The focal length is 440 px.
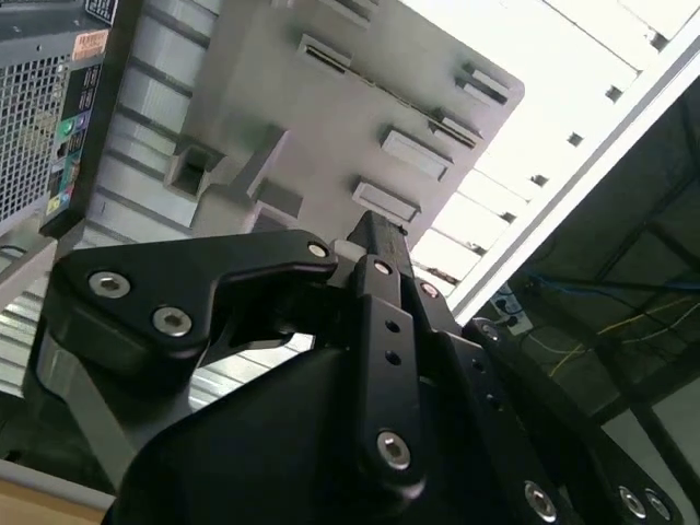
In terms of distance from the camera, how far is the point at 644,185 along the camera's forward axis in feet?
3.88

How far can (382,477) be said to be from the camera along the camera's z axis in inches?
2.40

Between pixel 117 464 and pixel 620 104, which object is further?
pixel 620 104

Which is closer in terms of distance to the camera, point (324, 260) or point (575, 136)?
point (324, 260)

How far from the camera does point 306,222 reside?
378mm

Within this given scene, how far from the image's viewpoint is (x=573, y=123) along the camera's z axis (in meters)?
0.33

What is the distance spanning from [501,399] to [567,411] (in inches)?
0.95

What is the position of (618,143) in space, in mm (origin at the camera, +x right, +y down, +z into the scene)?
(212, -91, 337)

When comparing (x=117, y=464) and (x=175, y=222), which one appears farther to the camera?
(x=175, y=222)

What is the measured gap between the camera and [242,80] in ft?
1.05

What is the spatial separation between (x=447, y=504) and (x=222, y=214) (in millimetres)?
185

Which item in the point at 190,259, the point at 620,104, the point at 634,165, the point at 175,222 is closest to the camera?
the point at 190,259

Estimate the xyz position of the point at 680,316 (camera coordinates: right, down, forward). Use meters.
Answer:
(1.097, 0.189, 1.413)

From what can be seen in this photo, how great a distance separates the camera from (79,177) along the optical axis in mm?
352

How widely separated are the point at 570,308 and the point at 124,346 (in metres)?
1.55

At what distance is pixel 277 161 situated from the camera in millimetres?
349

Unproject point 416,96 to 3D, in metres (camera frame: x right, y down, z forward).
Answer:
(0.050, -0.119, 0.318)

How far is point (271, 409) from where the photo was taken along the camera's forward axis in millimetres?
72

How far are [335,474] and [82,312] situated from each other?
4.7cm

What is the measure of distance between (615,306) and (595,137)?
126.9 cm

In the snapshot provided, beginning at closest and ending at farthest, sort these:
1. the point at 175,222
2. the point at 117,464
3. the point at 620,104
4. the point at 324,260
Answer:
the point at 117,464, the point at 324,260, the point at 620,104, the point at 175,222

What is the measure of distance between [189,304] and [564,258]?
1.41 metres

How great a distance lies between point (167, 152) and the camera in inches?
14.07
